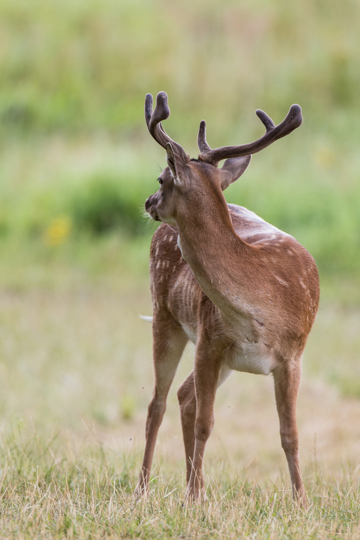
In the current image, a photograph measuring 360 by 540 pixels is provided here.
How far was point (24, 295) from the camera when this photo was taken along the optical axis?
25172 millimetres

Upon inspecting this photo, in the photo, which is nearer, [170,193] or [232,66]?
[170,193]

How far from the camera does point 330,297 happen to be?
2548 cm

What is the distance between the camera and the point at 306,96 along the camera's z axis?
36.4 m

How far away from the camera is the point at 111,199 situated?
3244 centimetres

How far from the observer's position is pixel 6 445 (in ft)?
29.8

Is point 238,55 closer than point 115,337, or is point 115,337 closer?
point 115,337

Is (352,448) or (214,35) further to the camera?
(214,35)

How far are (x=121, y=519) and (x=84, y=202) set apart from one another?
26311mm

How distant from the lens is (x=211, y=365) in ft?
24.0

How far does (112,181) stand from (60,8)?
9939mm

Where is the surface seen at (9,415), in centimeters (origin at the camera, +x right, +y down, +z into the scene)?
(-160, 137, 1337)

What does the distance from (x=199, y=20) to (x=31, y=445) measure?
3113 cm

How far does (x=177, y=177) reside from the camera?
21.8 feet

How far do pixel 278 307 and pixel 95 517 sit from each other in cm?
147

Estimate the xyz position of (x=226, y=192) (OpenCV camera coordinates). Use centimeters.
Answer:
(100, -168, 3078)

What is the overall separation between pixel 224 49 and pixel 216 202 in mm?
31815

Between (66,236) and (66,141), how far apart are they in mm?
5391

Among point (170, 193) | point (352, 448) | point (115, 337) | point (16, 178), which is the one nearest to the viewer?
point (170, 193)

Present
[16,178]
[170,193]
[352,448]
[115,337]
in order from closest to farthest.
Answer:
1. [170,193]
2. [352,448]
3. [115,337]
4. [16,178]

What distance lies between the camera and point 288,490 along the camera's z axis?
7437 mm

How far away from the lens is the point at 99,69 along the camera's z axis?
128 ft

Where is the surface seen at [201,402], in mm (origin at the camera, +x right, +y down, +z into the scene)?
(111, 692, 7437)
